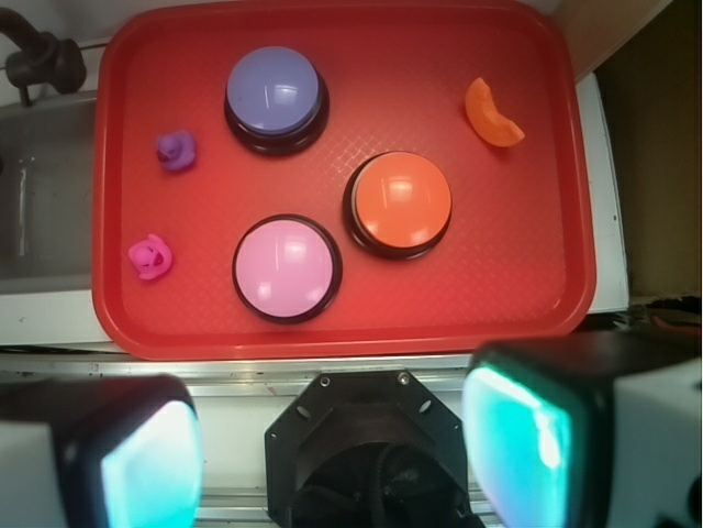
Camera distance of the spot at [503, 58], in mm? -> 306 millimeters.
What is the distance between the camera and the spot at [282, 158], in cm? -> 30 centimeters.
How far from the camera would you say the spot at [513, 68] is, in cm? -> 31 centimeters.
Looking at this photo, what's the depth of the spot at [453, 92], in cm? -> 30 centimeters.
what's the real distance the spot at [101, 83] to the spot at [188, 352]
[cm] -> 24 centimeters.
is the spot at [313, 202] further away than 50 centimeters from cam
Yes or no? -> No.
